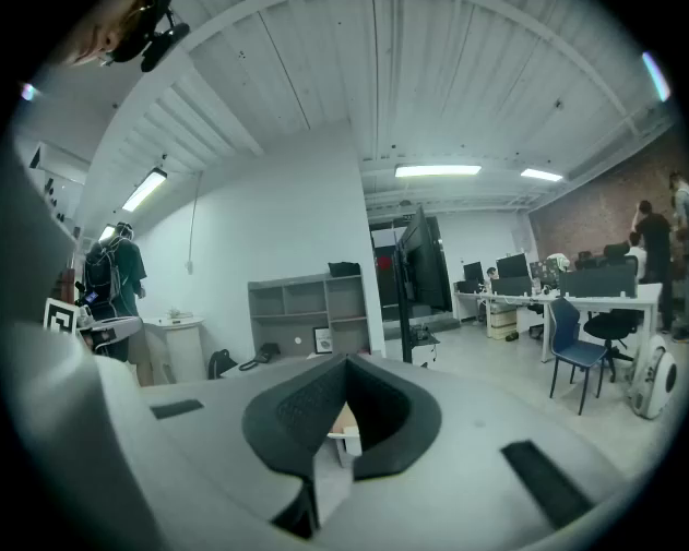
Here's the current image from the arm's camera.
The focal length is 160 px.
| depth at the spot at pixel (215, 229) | 4.5 feet. |
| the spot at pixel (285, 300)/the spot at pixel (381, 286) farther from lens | The spot at pixel (381, 286). |
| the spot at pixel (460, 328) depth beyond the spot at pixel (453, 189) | 1.9 feet. |
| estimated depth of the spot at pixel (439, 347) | 8.0 feet. |
